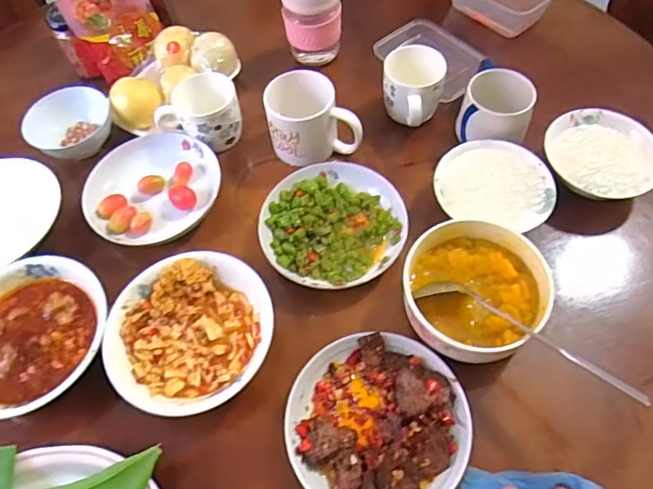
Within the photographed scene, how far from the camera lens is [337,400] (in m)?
0.543

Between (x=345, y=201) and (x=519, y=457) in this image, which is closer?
(x=519, y=457)

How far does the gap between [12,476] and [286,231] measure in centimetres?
37.2

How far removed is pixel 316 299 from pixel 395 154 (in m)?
0.264

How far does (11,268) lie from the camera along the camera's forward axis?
0.605 metres

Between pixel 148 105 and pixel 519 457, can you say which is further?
pixel 148 105

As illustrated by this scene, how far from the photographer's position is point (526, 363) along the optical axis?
1.880 feet

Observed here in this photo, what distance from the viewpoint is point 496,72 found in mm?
695

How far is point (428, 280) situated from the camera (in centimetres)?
58.4

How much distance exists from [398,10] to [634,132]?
1.520 feet

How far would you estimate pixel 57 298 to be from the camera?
2.003 ft

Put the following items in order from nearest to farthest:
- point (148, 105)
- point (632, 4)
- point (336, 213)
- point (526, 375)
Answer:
point (526, 375), point (336, 213), point (148, 105), point (632, 4)

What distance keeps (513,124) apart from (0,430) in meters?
0.699

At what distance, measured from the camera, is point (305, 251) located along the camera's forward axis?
2.046ft

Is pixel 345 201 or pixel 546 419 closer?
pixel 546 419

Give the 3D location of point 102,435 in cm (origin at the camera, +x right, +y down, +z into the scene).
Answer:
(-24.4, 20.8, 57.5)

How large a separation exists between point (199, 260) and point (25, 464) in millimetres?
260

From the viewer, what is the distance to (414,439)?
49.1cm

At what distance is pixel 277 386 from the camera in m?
0.566

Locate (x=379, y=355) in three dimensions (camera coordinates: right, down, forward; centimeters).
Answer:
(5.6, 11.7, 55.2)

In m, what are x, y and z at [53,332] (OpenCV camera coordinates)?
(-0.305, 0.097, 0.585)

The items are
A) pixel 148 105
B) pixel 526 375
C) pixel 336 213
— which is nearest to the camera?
pixel 526 375

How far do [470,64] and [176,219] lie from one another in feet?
1.606
